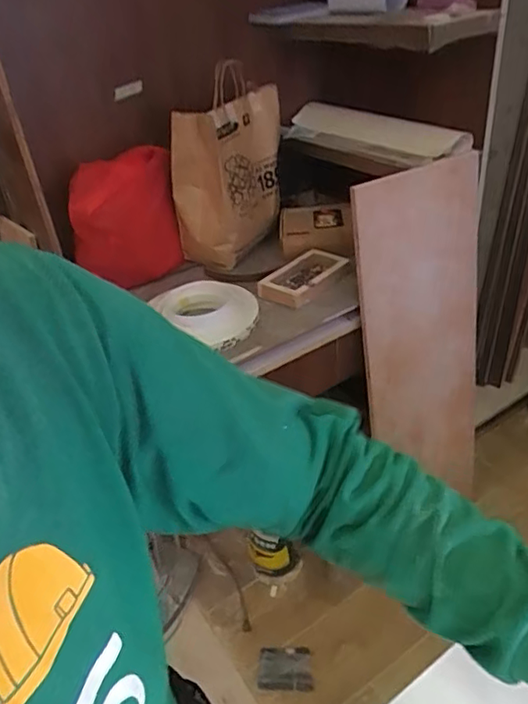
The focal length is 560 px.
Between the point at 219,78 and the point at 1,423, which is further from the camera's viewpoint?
the point at 219,78

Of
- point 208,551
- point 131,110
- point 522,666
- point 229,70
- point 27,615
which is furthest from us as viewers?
point 208,551

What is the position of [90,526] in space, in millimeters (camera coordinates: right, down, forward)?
(-82, 82, 264)

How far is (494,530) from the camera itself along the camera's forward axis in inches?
13.88

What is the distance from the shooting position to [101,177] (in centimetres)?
137.5

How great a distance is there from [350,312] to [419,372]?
301 millimetres

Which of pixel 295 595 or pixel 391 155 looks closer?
pixel 391 155

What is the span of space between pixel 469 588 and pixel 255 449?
0.149 metres

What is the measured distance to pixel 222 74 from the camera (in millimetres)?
1321

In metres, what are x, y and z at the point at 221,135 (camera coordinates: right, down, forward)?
(-0.102, -0.519, 1.339)

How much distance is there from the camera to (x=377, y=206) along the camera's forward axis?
1.241 metres

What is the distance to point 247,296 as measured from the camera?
4.422 feet

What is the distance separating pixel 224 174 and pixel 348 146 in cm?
36.9

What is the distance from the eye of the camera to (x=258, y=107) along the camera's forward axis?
4.711 feet

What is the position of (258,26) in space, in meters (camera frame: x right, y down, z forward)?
(-0.016, -0.875, 1.501)

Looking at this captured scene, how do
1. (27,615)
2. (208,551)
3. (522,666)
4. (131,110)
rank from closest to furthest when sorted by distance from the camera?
1. (27,615)
2. (522,666)
3. (131,110)
4. (208,551)

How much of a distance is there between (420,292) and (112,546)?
1.270m

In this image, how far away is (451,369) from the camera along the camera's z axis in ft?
4.959

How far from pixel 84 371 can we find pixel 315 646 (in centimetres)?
142.4

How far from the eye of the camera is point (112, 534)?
0.279m

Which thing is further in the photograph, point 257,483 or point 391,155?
point 391,155

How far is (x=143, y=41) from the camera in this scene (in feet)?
4.496

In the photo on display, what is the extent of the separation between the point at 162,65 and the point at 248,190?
0.366 meters
